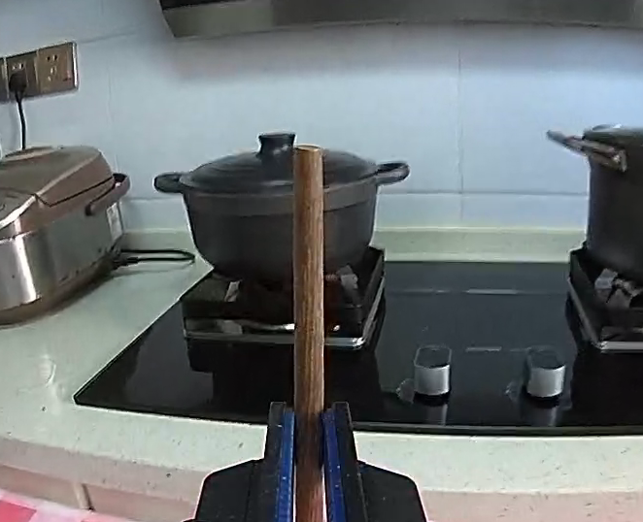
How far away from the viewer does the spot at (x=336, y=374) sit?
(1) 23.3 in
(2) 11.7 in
1
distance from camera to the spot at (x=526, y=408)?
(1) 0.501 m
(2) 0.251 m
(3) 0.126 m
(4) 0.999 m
1
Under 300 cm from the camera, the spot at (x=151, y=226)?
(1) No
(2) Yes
2
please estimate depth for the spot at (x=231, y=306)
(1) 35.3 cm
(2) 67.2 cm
2
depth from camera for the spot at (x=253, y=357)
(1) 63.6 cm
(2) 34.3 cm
1
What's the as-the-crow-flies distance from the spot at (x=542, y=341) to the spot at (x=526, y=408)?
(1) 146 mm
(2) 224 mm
1
